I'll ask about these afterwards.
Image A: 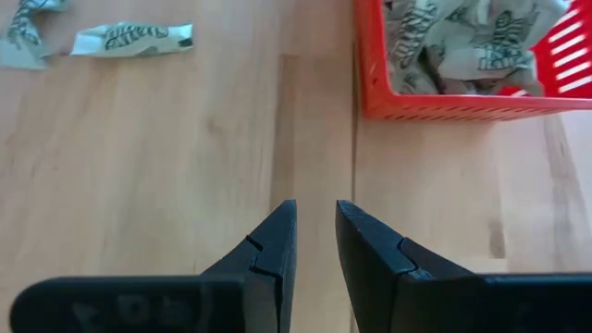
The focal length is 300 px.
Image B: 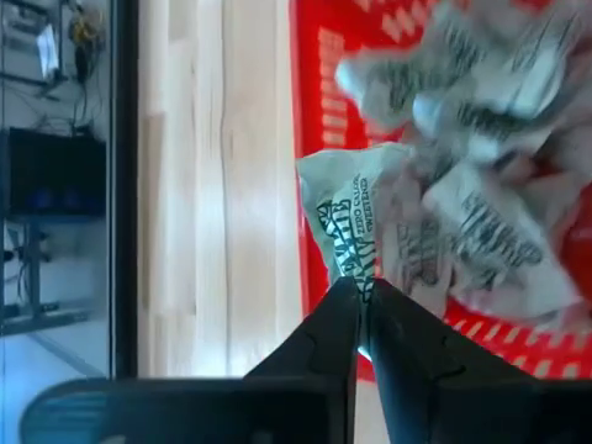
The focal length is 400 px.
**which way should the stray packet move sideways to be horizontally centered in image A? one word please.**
right

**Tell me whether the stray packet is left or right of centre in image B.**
right

